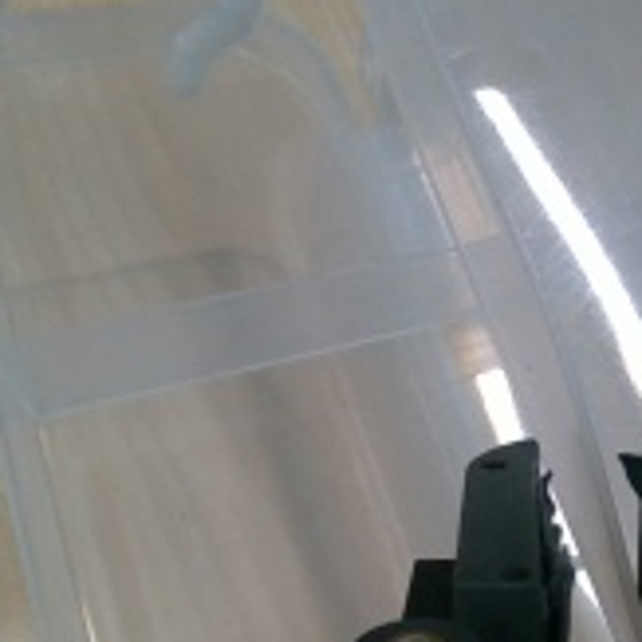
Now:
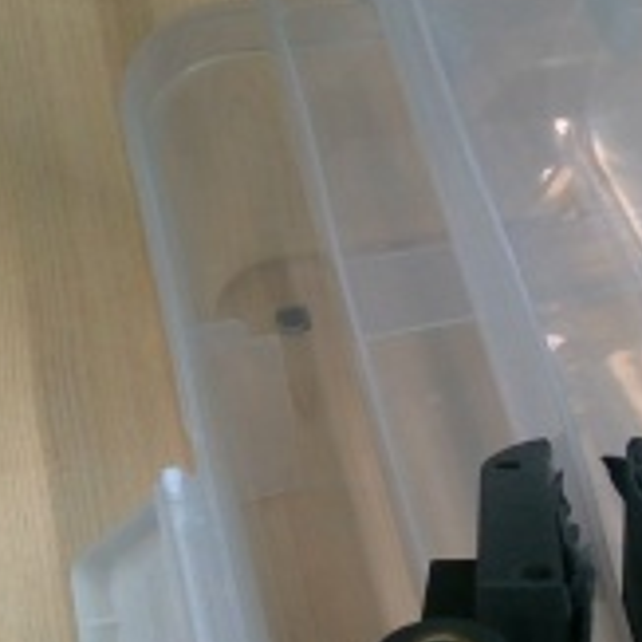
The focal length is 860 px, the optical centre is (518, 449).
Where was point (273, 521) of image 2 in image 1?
out of view
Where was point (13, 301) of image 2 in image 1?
out of view
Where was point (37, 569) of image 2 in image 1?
out of view
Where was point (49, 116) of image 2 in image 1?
out of view
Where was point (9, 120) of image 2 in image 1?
out of view
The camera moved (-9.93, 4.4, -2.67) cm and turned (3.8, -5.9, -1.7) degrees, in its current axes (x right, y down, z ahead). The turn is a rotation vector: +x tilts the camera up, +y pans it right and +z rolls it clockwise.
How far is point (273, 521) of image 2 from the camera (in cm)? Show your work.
Match in image 1: out of view, so can't triangulate
Depth by eye ≈ 27.9 cm
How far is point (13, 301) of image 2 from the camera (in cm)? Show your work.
Match in image 1: out of view, so can't triangulate
Depth by eye ≈ 29.8 cm
